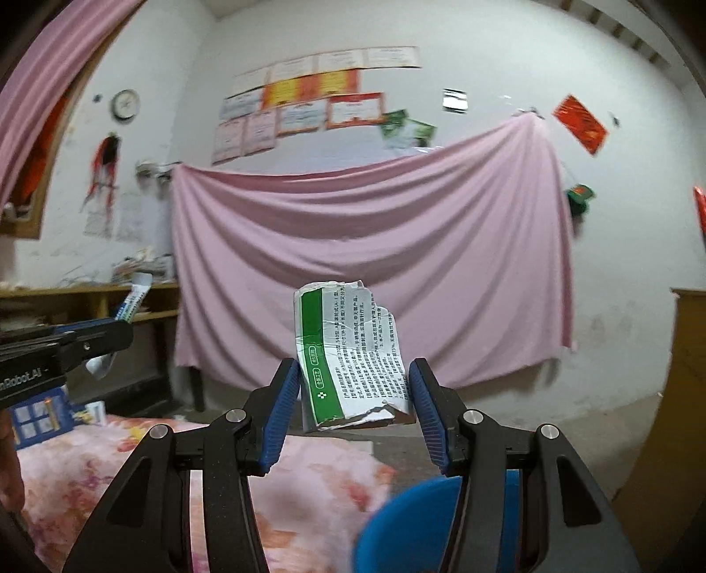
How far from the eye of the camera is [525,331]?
904mm

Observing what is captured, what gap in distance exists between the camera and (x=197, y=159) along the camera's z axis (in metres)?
1.229

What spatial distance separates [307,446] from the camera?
0.313 meters

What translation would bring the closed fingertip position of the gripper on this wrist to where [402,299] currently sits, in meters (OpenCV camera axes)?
(0.195, -0.015, 0.884)

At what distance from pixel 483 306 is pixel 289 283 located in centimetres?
77.6

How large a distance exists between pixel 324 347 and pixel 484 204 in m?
1.063

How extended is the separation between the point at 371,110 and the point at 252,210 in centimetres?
71.8

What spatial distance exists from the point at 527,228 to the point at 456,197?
1.049 feet

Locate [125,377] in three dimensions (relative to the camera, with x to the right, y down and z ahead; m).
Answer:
(-1.204, 0.450, 1.024)

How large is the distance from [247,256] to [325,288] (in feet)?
3.572

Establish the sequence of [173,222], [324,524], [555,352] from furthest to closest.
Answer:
[173,222] → [555,352] → [324,524]

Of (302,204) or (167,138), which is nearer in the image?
(302,204)

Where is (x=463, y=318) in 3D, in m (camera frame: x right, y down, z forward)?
(0.423, 0.095, 0.950)

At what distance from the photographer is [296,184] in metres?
1.062

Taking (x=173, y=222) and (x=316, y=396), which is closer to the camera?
(x=316, y=396)

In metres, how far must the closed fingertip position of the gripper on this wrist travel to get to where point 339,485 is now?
0.223

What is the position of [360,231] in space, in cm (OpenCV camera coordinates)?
(3.9, -24.4, 104.5)

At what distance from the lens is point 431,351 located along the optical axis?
967mm

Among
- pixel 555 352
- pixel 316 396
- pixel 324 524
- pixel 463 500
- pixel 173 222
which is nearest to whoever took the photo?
pixel 463 500

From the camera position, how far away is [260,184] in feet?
3.573

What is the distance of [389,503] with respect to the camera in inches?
10.00

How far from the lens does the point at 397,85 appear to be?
3.346ft

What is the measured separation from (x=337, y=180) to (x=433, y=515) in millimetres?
1094

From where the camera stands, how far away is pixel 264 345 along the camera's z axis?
3.500ft

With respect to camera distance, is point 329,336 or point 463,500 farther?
point 329,336

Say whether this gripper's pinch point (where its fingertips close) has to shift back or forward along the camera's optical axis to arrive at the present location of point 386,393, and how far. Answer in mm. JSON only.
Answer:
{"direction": "back", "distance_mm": 28}

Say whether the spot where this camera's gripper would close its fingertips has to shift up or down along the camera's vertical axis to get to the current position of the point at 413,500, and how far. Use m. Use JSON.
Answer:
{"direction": "down", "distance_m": 0.225}
